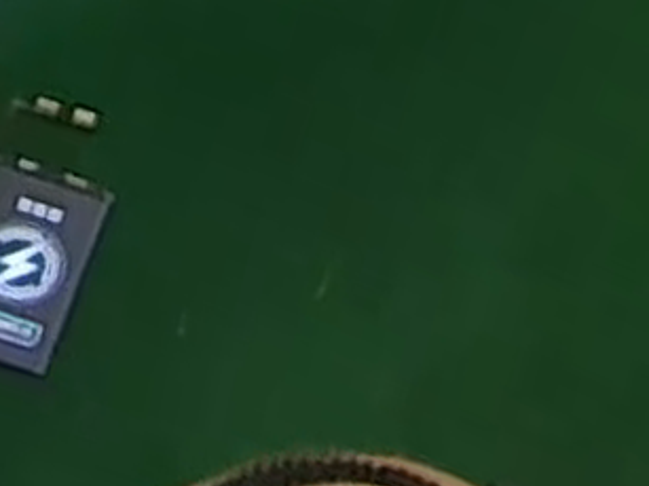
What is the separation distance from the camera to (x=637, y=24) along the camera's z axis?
554 millimetres

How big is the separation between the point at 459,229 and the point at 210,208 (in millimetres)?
78

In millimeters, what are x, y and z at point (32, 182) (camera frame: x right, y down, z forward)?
(-88, -18, 488)

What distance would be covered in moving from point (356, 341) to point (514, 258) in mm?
62

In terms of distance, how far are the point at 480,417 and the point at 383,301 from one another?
0.047 meters

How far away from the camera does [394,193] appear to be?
1.692 ft

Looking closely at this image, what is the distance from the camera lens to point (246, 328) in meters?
0.480

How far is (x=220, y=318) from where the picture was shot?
48.0 cm

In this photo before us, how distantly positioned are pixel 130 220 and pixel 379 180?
81mm

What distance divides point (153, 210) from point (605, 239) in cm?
14.1

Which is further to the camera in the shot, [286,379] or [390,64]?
[390,64]

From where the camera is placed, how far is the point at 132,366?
46.6cm

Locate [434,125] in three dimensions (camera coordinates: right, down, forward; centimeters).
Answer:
(3.5, -3.8, 52.9)

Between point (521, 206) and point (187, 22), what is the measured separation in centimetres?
12.3

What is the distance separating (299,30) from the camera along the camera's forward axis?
538 mm

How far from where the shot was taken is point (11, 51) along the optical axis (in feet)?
1.675

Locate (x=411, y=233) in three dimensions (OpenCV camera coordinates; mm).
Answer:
(27, -3, 512)

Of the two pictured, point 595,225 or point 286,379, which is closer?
point 286,379

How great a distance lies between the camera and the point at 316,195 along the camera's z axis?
511 millimetres

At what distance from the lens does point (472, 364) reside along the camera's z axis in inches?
19.22
